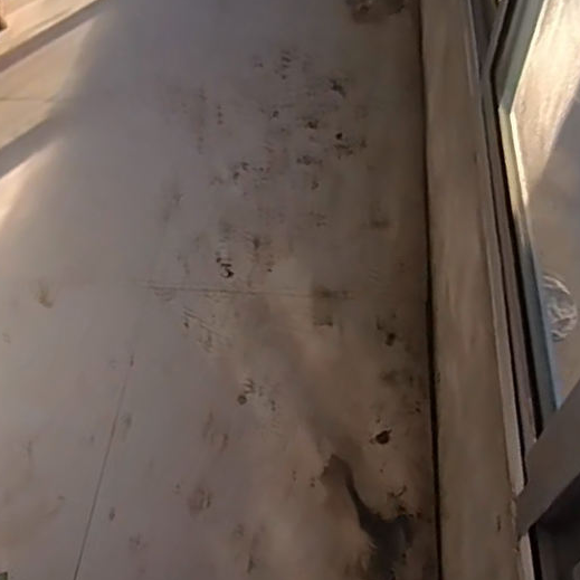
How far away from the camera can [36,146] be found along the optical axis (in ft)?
6.500

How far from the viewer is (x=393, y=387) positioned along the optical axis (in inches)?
59.69

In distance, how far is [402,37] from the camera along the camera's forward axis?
2250 mm

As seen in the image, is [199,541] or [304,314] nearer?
[199,541]

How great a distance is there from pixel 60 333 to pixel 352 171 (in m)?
0.932

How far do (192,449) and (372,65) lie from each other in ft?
4.795

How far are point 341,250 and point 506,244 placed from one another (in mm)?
764

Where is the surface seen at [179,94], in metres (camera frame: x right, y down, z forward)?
(-0.372, -0.644, 2.133)

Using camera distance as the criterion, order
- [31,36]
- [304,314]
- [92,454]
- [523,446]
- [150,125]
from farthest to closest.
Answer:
[31,36], [150,125], [304,314], [92,454], [523,446]

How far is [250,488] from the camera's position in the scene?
53.69 inches

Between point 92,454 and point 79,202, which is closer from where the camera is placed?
point 92,454

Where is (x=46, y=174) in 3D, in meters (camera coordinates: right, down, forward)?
(-0.747, -0.347, 1.935)

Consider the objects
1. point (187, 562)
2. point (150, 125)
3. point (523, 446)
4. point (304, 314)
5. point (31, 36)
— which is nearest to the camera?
point (523, 446)

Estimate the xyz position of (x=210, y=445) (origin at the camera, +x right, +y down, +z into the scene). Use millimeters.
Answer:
(-183, 357, 1425)

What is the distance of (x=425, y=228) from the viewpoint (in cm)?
182.6

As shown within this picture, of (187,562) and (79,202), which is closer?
(187,562)

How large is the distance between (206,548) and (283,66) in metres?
1.621

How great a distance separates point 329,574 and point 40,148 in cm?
151.4

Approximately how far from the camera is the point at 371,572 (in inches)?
49.74

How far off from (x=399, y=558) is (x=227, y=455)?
0.427 meters

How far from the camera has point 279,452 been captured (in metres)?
1.415

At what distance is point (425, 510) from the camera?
1.325 m

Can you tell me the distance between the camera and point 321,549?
1.295m
